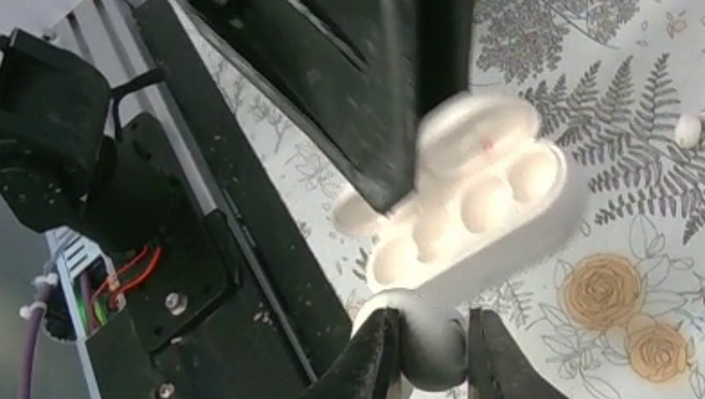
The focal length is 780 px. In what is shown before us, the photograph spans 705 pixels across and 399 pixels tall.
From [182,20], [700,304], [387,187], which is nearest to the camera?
[387,187]

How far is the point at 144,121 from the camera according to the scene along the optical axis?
0.603 metres

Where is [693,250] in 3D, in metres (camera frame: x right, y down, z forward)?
(0.160, 0.024, 0.349)

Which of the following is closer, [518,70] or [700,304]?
[700,304]

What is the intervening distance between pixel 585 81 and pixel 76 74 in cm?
28.7

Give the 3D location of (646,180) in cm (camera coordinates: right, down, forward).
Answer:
(14.8, -1.0, 37.8)

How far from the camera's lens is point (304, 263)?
0.474 metres

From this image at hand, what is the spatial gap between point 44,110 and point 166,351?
15.6 centimetres

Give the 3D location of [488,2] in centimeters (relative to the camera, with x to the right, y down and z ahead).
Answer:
(8.7, -12.5, 49.5)

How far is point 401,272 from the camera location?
21.2 cm

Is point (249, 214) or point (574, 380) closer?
point (574, 380)

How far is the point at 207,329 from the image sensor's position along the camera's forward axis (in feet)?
1.569

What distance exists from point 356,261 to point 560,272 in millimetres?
122

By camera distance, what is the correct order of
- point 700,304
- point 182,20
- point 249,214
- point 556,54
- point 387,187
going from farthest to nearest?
point 182,20 → point 249,214 → point 556,54 → point 700,304 → point 387,187

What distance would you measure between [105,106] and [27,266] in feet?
0.647

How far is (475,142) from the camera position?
7.93 inches

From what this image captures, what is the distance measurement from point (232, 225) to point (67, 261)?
0.480 feet

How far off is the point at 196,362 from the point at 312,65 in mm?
302

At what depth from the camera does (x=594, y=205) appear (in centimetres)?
38.7

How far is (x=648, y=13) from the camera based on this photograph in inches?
16.80

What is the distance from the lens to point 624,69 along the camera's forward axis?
0.417 metres

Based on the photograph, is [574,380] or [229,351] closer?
[574,380]

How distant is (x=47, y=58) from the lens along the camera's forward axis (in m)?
0.449
